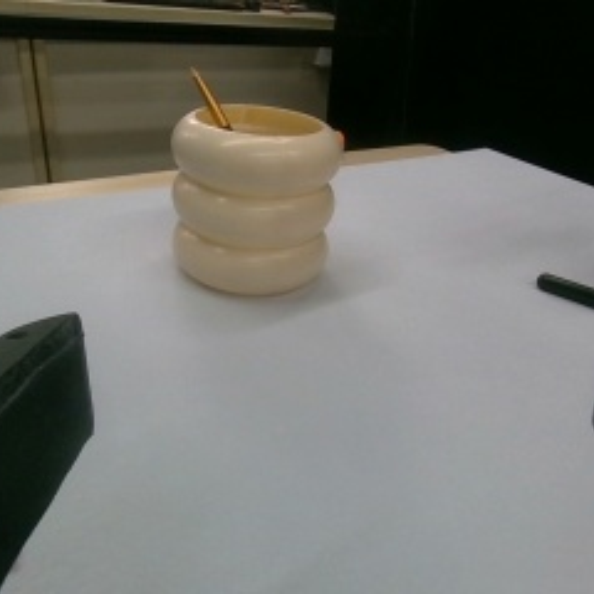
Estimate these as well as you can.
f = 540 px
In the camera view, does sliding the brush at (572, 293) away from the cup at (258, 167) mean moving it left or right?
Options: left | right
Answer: right
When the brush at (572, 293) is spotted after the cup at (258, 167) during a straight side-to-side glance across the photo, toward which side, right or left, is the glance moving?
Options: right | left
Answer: right
